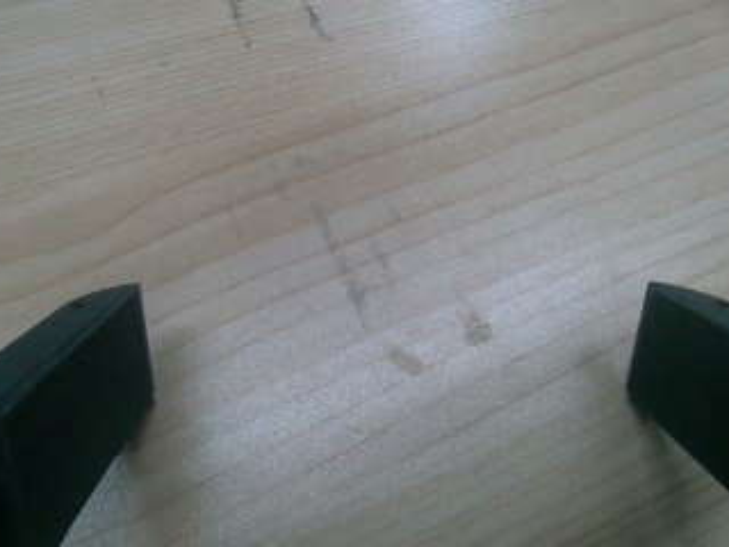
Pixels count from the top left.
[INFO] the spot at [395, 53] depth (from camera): 0.14 m.
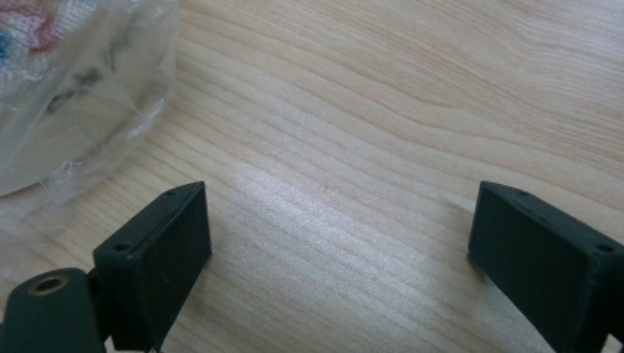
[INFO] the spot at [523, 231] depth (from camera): 0.07 m.
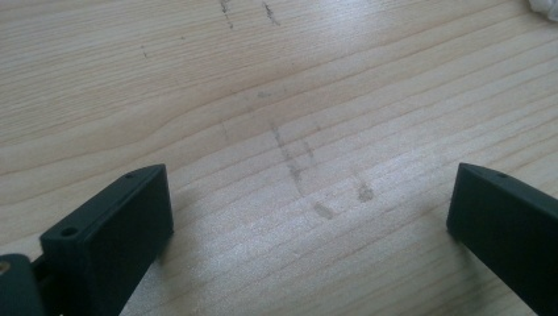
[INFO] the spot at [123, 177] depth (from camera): 0.08 m.
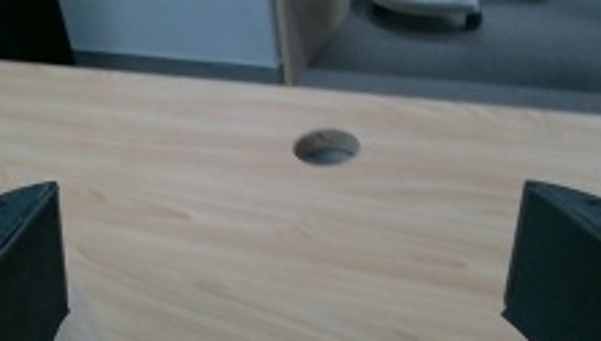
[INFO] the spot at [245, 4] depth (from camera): 1.61 m.
